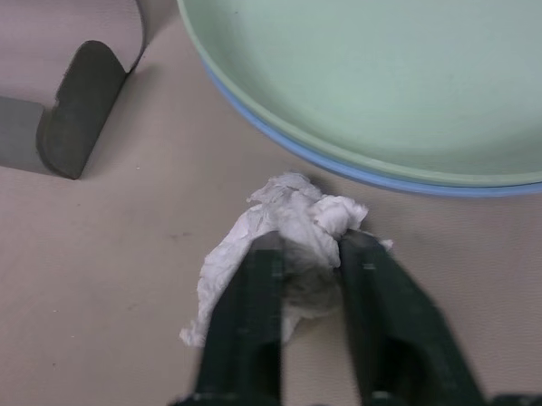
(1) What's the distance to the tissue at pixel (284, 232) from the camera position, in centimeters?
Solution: 10cm
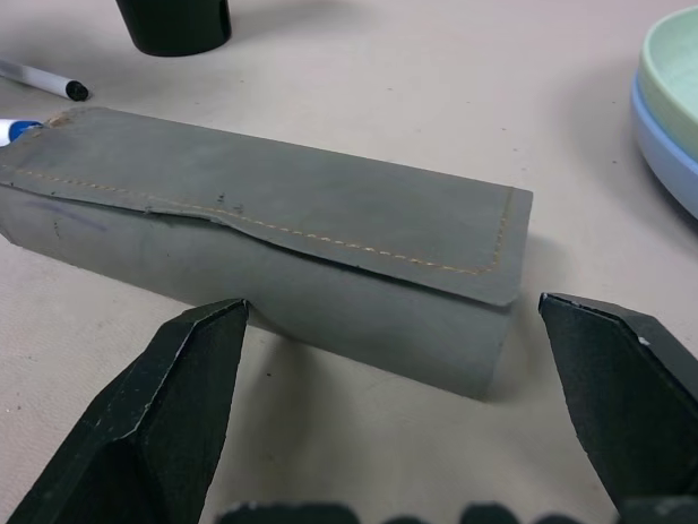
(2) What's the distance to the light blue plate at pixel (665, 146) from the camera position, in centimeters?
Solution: 14cm
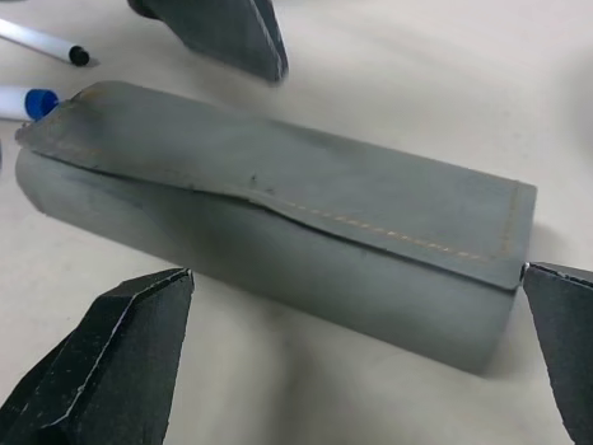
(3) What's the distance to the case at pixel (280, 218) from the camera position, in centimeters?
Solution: 13cm
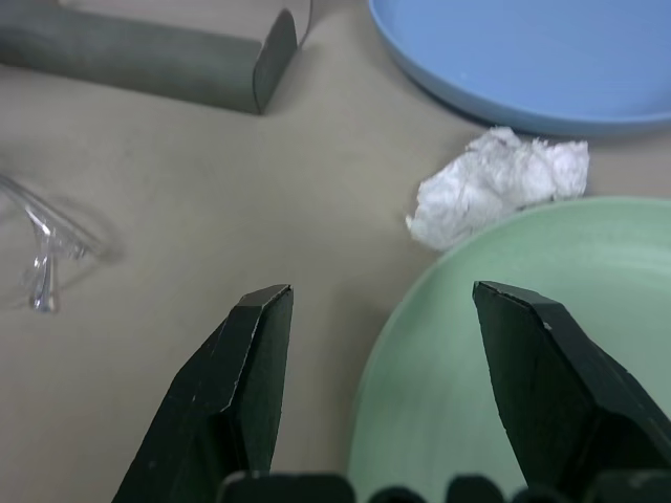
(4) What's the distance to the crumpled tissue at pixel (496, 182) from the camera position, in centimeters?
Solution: 16cm
